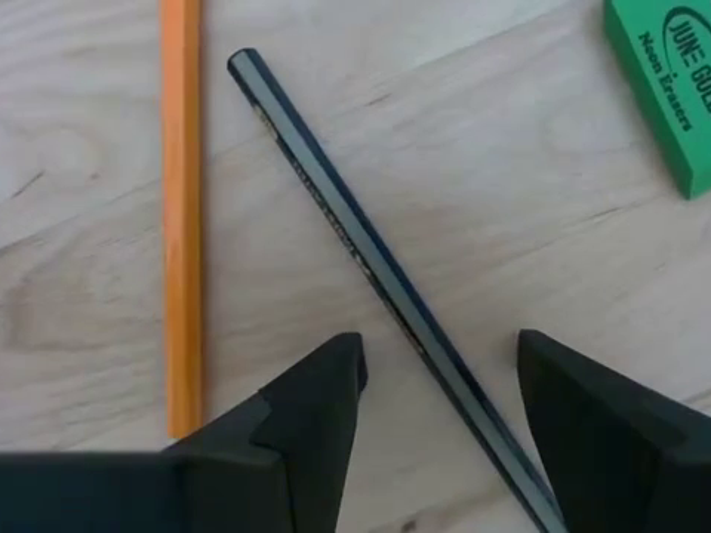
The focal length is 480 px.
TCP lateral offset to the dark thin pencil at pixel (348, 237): Left: 0.8in
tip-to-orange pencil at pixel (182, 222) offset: Left: 2.0in, up: 1.3in, back: 0.3in
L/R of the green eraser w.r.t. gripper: Right
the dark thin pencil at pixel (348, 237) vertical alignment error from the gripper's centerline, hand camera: Up: 1.2in
